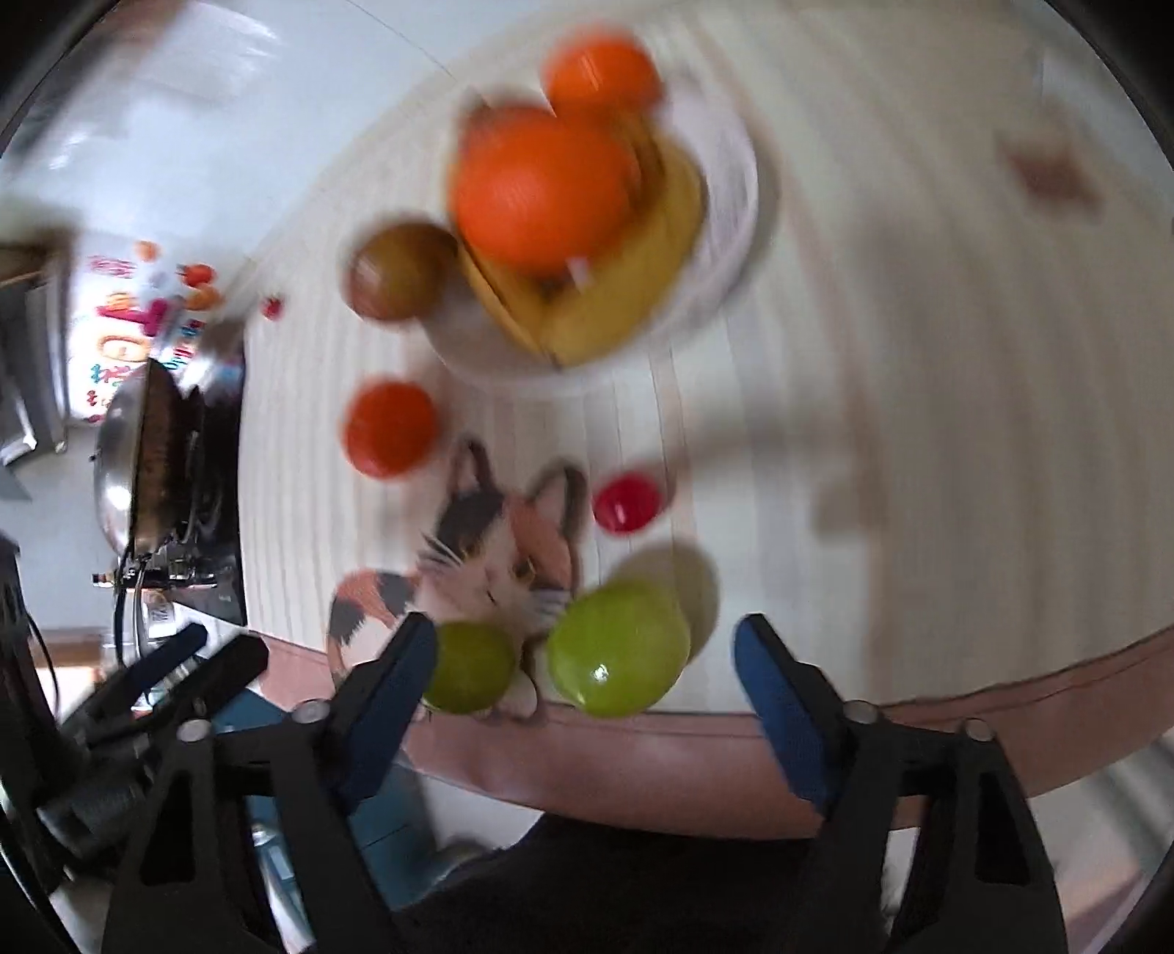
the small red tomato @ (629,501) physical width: 30 mm.
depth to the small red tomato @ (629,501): 191 mm.
